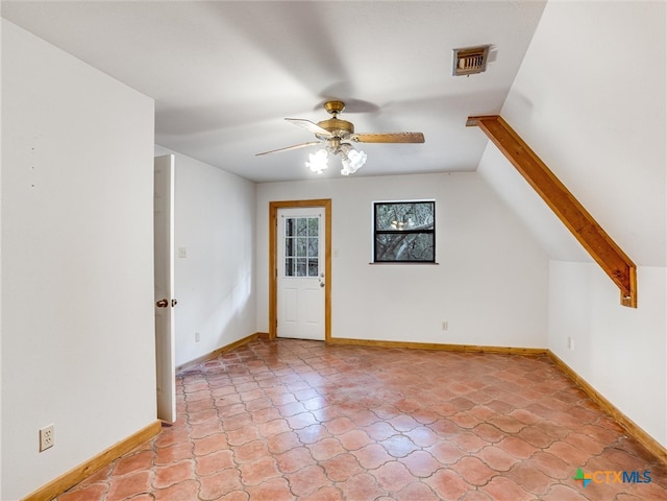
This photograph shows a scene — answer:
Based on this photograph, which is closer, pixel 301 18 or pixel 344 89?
pixel 301 18

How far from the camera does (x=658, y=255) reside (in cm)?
229

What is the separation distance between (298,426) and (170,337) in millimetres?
1141

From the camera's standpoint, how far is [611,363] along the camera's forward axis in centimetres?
298

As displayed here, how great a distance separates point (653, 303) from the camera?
8.04 feet

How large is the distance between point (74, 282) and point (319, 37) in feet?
6.13

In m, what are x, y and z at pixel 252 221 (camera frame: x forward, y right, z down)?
(5.44, -1.19, -0.42)

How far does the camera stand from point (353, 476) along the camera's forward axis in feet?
6.93

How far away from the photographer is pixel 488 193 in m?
4.73

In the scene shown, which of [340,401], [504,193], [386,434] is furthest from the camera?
[504,193]

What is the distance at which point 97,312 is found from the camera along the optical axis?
7.23 ft

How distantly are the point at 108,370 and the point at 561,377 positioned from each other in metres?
4.02

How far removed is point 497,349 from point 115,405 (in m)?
4.19

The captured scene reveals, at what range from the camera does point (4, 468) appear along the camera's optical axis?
5.66 ft

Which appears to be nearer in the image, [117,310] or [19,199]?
[19,199]

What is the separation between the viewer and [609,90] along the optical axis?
166 cm

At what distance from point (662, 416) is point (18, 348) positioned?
3647 millimetres

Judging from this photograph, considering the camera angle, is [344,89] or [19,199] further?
[344,89]

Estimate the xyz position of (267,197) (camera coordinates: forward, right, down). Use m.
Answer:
(5.52, -0.99, -0.79)

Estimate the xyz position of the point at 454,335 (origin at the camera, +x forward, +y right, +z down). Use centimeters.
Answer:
(483, 159, 111)

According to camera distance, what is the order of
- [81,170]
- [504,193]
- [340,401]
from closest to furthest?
[81,170] → [340,401] → [504,193]

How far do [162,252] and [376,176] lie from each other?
314 cm

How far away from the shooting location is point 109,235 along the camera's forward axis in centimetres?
229
